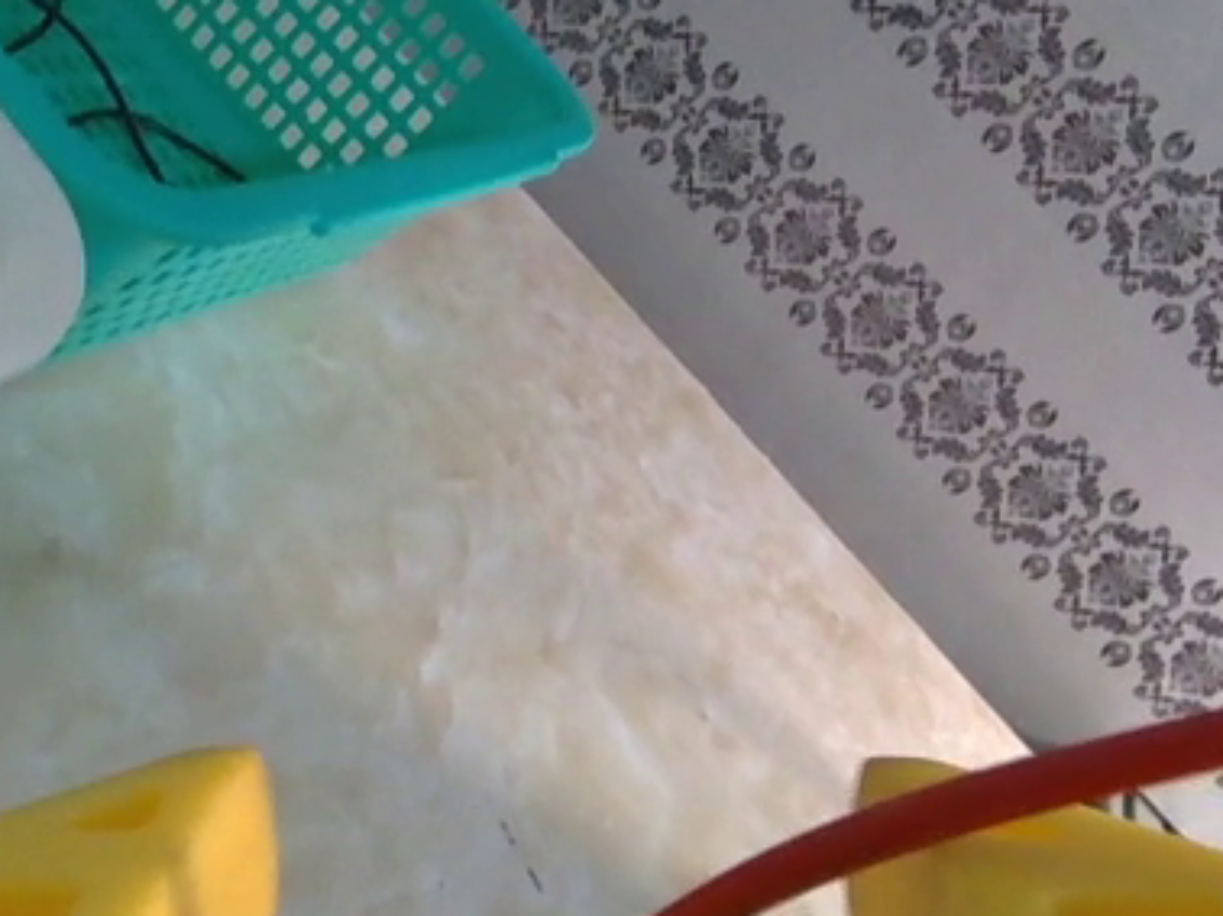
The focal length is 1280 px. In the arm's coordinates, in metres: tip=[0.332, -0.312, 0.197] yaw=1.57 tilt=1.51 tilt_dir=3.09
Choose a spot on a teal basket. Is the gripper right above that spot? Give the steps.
Teal basket: pixel (237, 50)
Where the gripper would land: below the picture
Offset right in the picture ≈ -0.049 m
Offset up in the picture ≈ 0.412 m
Picture right, in the arm's axes = (cos(yaw), sin(yaw)) = (cos(1.57), sin(1.57)) = (0.001, 1.000)
Picture up, in the arm's axes = (-sin(yaw), cos(yaw)) = (-1.000, 0.001)
Move = offset right × picture right + offset up × picture up = -0.049 × (0.001, 1.000) + 0.412 × (-1.000, 0.001) = (-0.412, -0.049) m
Target = tip + move = (0.332, -0.312) + (-0.412, -0.049) = (-0.080, -0.361) m
Distance to move = √((-0.412)² + (-0.049)²) = 0.415 m
Lined up (within 0.02 m)? 0.415 ≥ 0.02, so no
